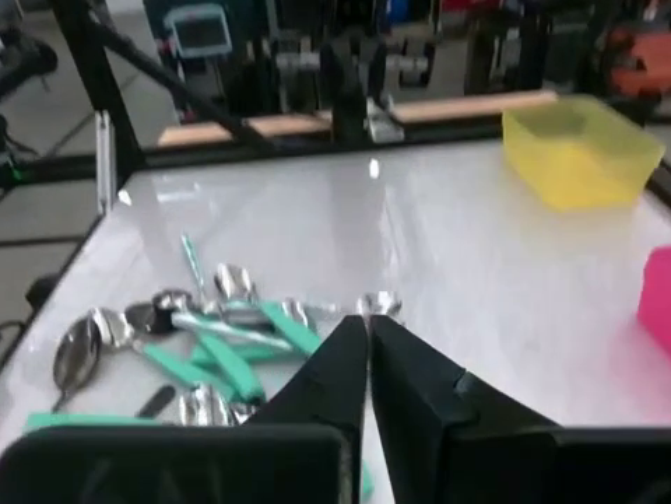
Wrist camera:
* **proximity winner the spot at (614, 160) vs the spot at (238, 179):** The spot at (614, 160).
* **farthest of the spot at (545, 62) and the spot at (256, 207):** The spot at (545, 62).
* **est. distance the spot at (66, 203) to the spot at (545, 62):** 2870 mm.
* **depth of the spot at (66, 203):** 2398 mm.
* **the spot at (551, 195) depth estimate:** 553 mm.
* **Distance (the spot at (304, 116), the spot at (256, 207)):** 297 mm.
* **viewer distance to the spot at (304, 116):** 837 mm.
